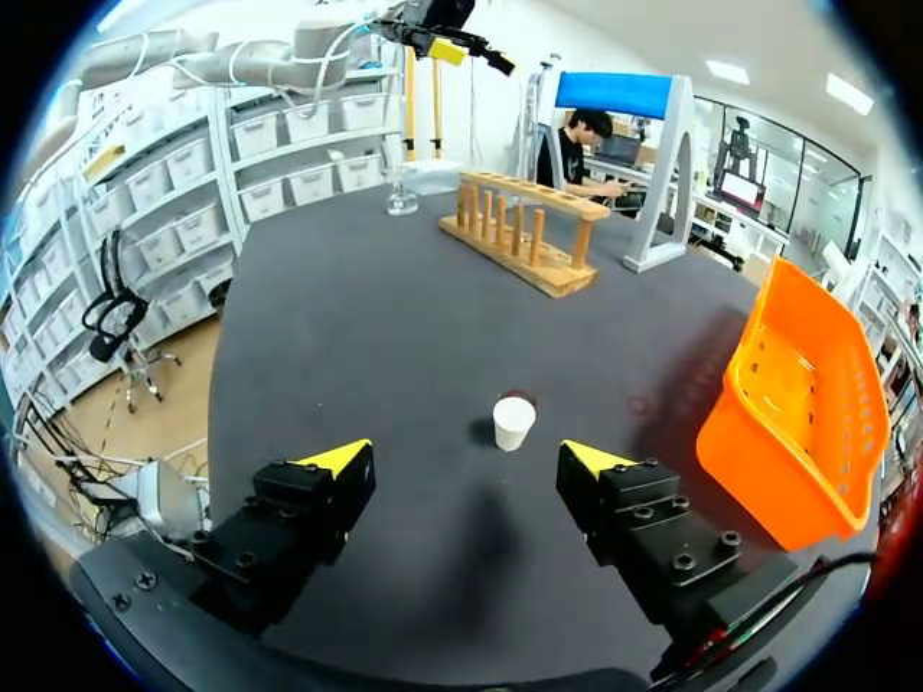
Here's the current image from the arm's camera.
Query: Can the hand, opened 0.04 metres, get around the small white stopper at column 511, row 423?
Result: yes
